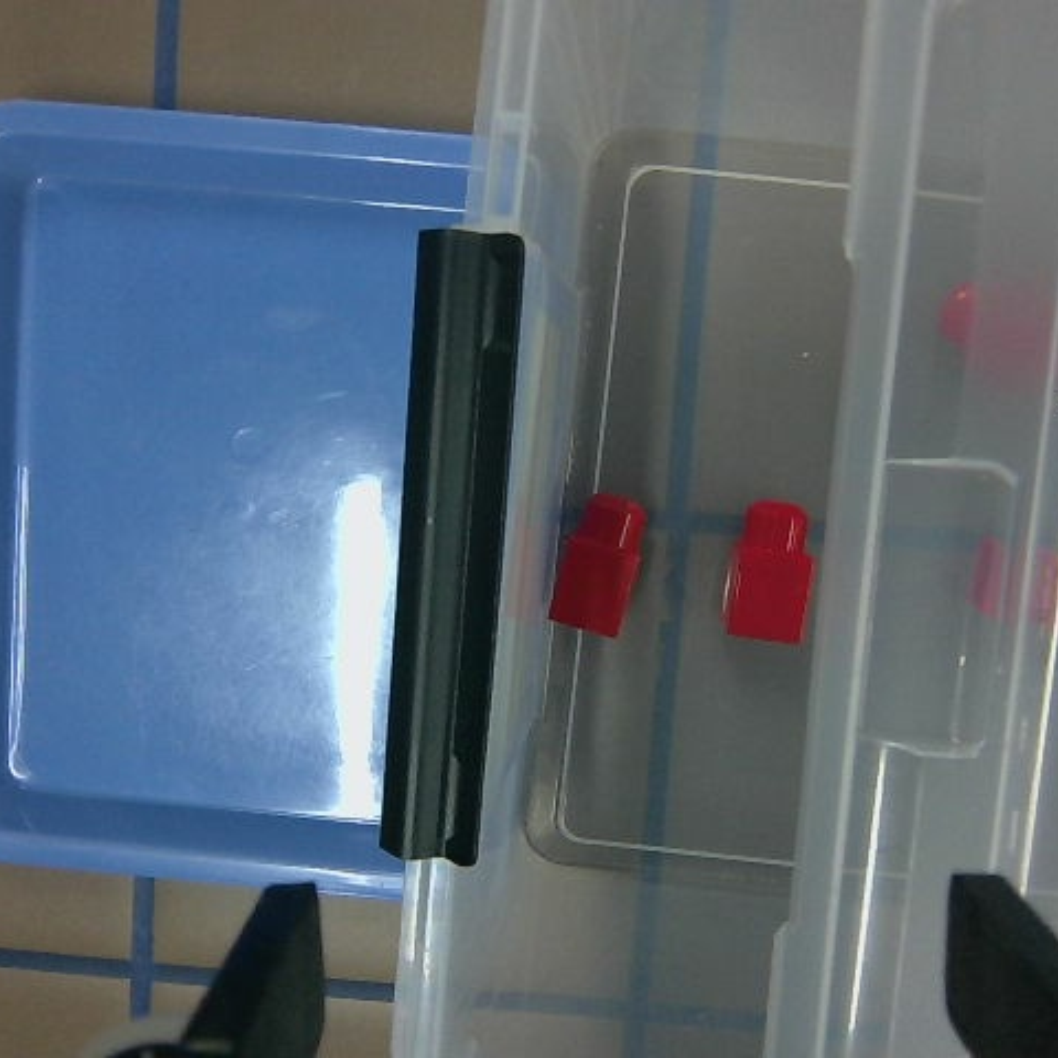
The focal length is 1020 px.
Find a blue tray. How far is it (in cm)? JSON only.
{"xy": [173, 296], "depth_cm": 45.1}
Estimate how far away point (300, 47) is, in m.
0.439
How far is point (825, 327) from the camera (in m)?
0.442
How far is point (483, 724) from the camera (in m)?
0.281
